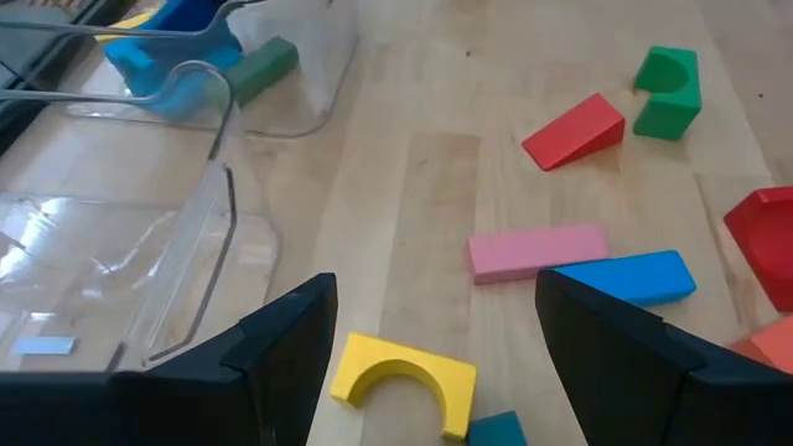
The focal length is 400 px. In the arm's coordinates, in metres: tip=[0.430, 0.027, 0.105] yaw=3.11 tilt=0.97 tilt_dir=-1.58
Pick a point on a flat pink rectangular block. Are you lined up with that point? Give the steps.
Flat pink rectangular block: pixel (534, 252)
Spot straight below the gripper: (429, 374)
Offset right in the picture ≈ 0.060 m
Offset up in the picture ≈ 0.068 m
Picture right, in the arm's axes = (cos(yaw), sin(yaw)) = (cos(3.11), sin(3.11)) = (-1.000, 0.032)
Picture up, in the arm's axes = (-sin(yaw), cos(yaw)) = (-0.032, -1.000)
Move = offset right · picture right + offset up · picture up = 0.060 · (-1.000, 0.032) + 0.068 · (-0.032, -1.000) = (-0.062, -0.066) m
New position = tip + move = (0.430, 0.027) + (-0.062, -0.066) = (0.368, -0.039) m
Distance to move = √((-0.062)² + (-0.066)²) = 0.091 m
Lined up (within 0.02 m)? 0.091 ≥ 0.02, so no
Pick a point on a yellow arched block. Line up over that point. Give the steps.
Yellow arched block: pixel (410, 352)
Spot straight below the gripper: (429, 374)
Offset right in the picture ≈ -0.007 m
Offset up in the picture ≈ 0.010 m
Picture right, in the arm's axes = (cos(yaw), sin(yaw)) = (cos(3.11), sin(3.11)) = (-1.000, 0.032)
Picture up, in the arm's axes = (-sin(yaw), cos(yaw)) = (-0.032, -1.000)
Move = offset right · picture right + offset up · picture up = -0.007 · (-1.000, 0.032) + 0.010 · (-0.032, -1.000) = (0.007, -0.010) m
New position = tip + move = (0.430, 0.027) + (0.007, -0.010) = (0.437, 0.017) m
Distance to move = √(0.007² + (-0.010)²) = 0.012 m
Already lined up (within 0.02 m)? 0.012 < 0.02, so yes
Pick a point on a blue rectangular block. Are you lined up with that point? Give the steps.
Blue rectangular block: pixel (626, 275)
Spot straight below the gripper: (429, 374)
Offset right in the picture ≈ 0.105 m
Offset up in the picture ≈ 0.052 m
Picture right, in the arm's axes = (cos(yaw), sin(yaw)) = (cos(3.11), sin(3.11)) = (-1.000, 0.032)
Picture up, in the arm's axes = (-sin(yaw), cos(yaw)) = (-0.032, -1.000)
Move = offset right · picture right + offset up · picture up = 0.105 · (-1.000, 0.032) + 0.052 · (-0.032, -1.000) = (-0.107, -0.049) m
New position = tip + move = (0.430, 0.027) + (-0.107, -0.049) = (0.323, -0.022) m
Distance to move = √((-0.107)² + (-0.049)²) = 0.118 m
Lined up (within 0.02 m)? 0.118 ≥ 0.02, so no
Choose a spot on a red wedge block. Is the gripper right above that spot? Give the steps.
Red wedge block: pixel (574, 130)
Spot straight below the gripper: (429, 374)
Offset right in the picture ≈ 0.101 m
Offset up in the picture ≈ 0.155 m
Picture right, in the arm's axes = (cos(yaw), sin(yaw)) = (cos(3.11), sin(3.11)) = (-1.000, 0.032)
Picture up, in the arm's axes = (-sin(yaw), cos(yaw)) = (-0.032, -1.000)
Move = offset right · picture right + offset up · picture up = 0.101 · (-1.000, 0.032) + 0.155 · (-0.032, -1.000) = (-0.106, -0.152) m
New position = tip + move = (0.430, 0.027) + (-0.106, -0.152) = (0.324, -0.125) m
Distance to move = √((-0.106)² + (-0.152)²) = 0.185 m
Lined up (within 0.02 m)? 0.185 ≥ 0.02, so no
